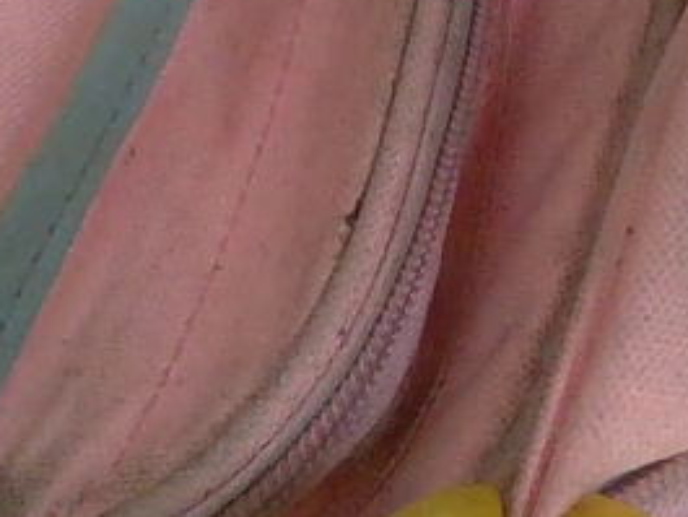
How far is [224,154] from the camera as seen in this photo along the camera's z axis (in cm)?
13.2

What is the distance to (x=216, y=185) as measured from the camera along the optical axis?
130mm

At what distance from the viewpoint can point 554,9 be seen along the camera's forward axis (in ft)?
0.47

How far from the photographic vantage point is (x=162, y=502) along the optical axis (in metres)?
0.11

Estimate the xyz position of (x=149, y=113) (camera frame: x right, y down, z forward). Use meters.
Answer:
(-0.025, -0.019, 0.139)

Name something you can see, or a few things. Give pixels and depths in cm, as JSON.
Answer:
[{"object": "backpack", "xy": [190, 66], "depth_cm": 14.1}]

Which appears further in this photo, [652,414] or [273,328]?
[273,328]

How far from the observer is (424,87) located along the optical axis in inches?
4.57

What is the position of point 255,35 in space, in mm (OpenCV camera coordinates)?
(-12, -30, 141)

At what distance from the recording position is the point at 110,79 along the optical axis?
0.15 metres

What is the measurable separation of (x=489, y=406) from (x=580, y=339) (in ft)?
0.06

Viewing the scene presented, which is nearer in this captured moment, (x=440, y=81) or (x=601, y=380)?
(x=601, y=380)

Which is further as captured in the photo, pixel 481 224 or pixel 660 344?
pixel 481 224

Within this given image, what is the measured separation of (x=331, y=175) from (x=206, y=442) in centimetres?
3.2

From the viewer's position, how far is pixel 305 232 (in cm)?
11.6

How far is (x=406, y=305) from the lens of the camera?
0.11 meters

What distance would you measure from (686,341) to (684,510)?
0.051 ft

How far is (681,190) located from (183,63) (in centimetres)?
7.3
